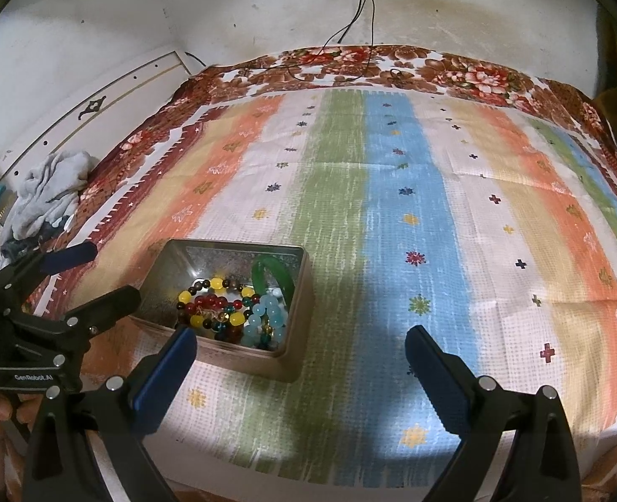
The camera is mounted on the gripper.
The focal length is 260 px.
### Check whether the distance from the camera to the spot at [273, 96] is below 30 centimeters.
No.

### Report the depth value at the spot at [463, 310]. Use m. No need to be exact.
Approximately 0.21 meters.

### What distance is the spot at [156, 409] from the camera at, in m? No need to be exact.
Approximately 0.06 meters.

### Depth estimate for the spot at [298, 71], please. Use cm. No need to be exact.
Approximately 80 centimeters.

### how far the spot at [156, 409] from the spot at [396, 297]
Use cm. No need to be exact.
Approximately 22 centimeters.

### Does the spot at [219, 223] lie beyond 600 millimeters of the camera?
No.

